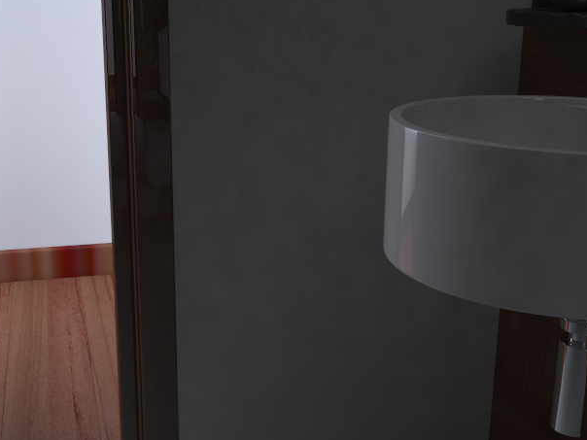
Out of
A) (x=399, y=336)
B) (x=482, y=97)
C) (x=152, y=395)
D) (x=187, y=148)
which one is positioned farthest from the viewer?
(x=399, y=336)

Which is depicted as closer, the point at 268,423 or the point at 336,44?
the point at 336,44

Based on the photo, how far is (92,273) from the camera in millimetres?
2990

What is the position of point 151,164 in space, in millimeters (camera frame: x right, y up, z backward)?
(-225, 88, -1358)

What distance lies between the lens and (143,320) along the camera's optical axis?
4.68 ft

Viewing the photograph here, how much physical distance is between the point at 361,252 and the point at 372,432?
0.36 metres

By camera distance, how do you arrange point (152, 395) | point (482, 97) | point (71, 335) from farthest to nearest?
point (71, 335), point (152, 395), point (482, 97)

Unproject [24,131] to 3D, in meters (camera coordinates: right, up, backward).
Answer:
(-0.88, 0.29, -2.82)

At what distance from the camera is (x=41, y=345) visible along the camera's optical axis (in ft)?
7.98

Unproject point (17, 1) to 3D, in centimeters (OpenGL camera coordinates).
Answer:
(-87, 69, -271)

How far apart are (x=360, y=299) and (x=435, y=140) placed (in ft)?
2.20

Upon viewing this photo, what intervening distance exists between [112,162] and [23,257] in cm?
163

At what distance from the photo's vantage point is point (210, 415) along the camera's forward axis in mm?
1509

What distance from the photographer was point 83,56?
281 centimetres

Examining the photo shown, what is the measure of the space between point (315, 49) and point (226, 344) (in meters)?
0.52

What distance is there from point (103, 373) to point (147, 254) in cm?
98

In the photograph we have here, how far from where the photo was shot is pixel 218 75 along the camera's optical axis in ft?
4.43

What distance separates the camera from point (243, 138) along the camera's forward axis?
1389 millimetres

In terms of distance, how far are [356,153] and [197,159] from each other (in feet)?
0.88

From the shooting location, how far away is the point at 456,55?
4.77 feet

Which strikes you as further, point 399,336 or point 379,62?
point 399,336

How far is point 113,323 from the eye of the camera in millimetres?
2589

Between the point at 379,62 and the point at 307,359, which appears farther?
the point at 307,359
